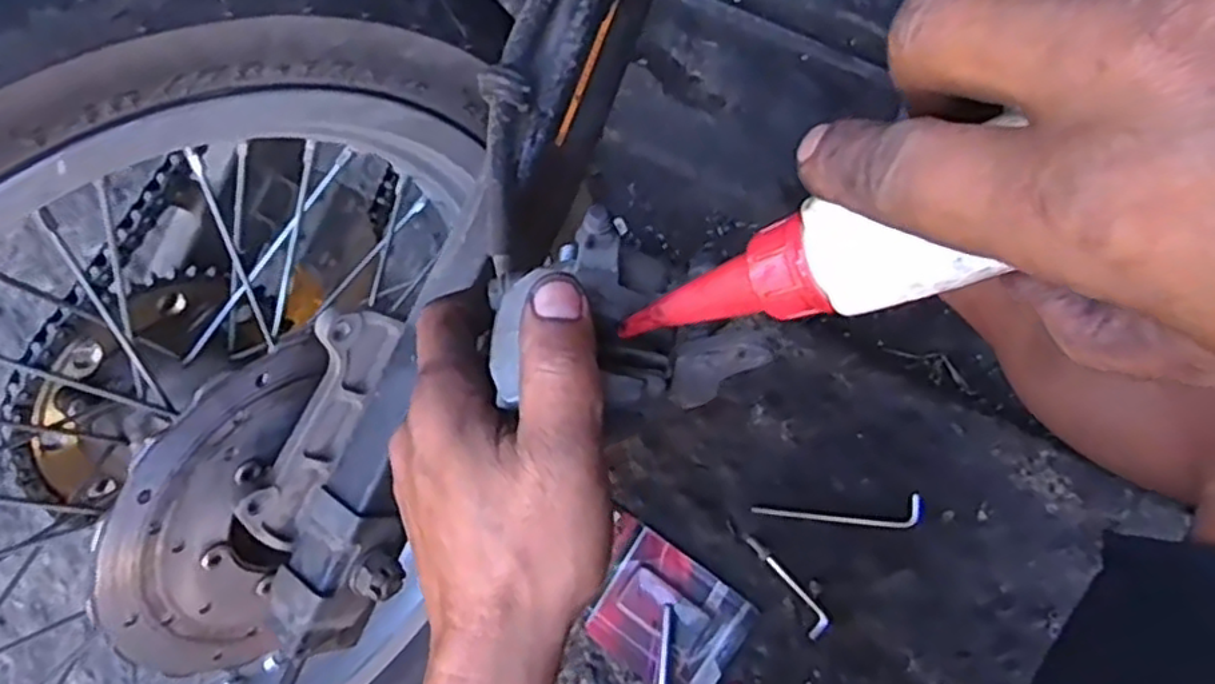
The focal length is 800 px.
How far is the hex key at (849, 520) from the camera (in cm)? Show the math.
Edge pixels: (751, 512), (922, 498)
True span ≈ 15.5 cm
Apparent span = sqrt((922 - 751)^2 + (512 - 498)^2) = 172 px
Distance from the camera = focal length * true span / apparent span = 800 * 15.5 / 172 = 72.1 cm
